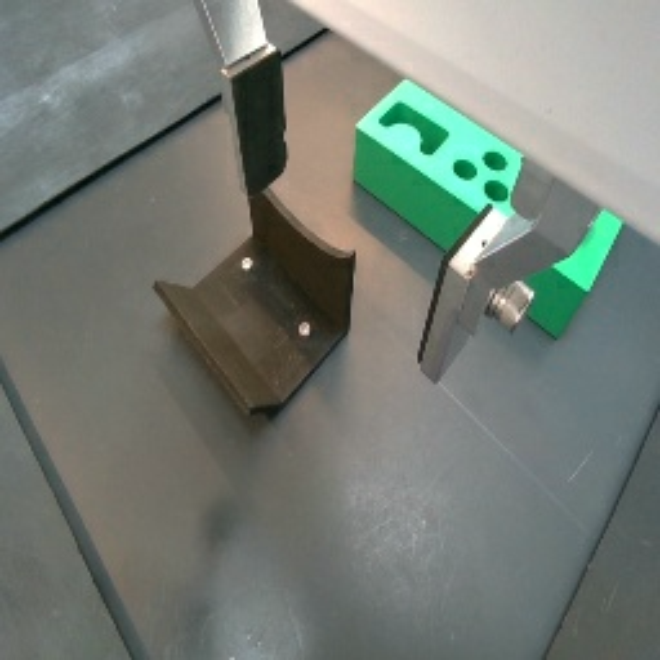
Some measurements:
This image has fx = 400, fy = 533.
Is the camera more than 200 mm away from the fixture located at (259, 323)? Yes.
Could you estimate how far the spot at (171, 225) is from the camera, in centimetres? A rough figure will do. About 40 cm.
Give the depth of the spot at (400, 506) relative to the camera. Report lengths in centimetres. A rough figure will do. Close to 28 cm.
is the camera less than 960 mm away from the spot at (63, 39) Yes.
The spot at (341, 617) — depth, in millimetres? 252 mm from the camera.
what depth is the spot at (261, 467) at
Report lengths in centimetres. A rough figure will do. 29 cm, roughly.
